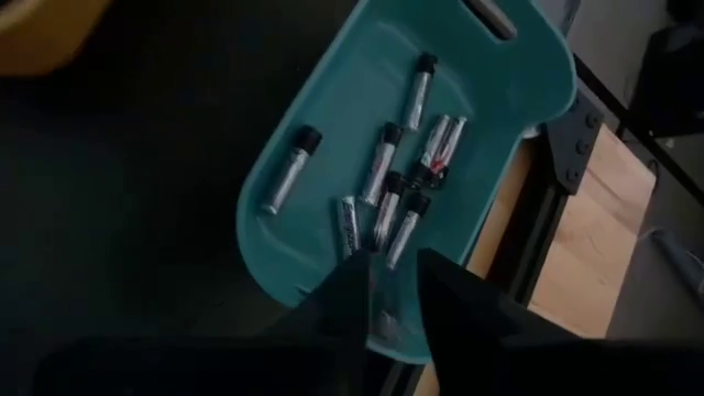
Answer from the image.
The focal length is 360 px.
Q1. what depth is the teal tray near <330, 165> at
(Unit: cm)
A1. I'd say 17.5 cm.

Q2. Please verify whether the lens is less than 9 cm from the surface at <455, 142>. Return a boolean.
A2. false

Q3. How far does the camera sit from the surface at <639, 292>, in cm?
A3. I'd say 169.8 cm.

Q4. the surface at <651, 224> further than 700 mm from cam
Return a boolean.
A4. true

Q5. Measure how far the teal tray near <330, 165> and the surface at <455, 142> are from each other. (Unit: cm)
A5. My estimate is 7.2 cm.

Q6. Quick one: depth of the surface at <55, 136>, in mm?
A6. 135 mm from the camera.

